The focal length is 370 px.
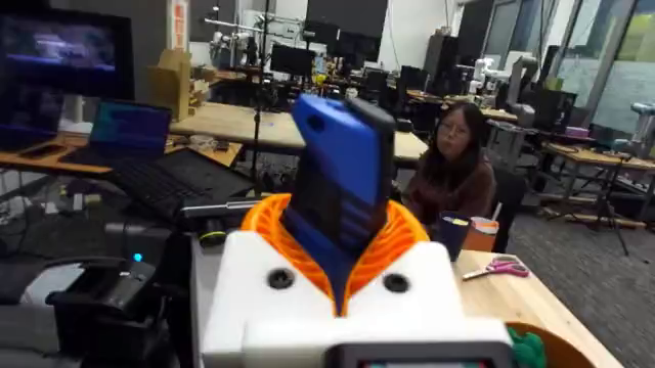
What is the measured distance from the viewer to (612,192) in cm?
343.7

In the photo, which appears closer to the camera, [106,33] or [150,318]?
[150,318]

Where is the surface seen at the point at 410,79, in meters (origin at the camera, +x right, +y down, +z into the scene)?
(1.214, -1.535, 5.755)

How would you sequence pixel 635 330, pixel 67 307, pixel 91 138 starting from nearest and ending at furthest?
pixel 67 307
pixel 91 138
pixel 635 330

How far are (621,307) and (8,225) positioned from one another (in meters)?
3.964

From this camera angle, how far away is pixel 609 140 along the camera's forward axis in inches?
143.72

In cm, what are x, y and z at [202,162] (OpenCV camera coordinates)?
(-42.8, -5.5, 123.4)

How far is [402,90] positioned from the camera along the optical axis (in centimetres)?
541.6

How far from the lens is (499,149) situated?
3.451 meters

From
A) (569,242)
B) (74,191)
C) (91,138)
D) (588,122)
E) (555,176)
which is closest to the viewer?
(91,138)

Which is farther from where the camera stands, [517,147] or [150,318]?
[517,147]

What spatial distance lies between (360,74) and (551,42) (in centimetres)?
267.3

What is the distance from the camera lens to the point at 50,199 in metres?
2.623

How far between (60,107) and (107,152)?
417 mm

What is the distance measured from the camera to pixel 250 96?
4373 mm

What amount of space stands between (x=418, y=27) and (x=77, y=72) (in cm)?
554.0

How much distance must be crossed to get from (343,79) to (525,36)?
8.721 feet

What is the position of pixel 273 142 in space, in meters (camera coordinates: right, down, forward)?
(-0.340, -0.212, 2.186)

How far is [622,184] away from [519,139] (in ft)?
3.553

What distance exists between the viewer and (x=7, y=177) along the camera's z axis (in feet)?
8.082

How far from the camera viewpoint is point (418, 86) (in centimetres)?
576.8

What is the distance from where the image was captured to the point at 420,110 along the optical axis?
5273mm

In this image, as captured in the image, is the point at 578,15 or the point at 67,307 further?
the point at 578,15
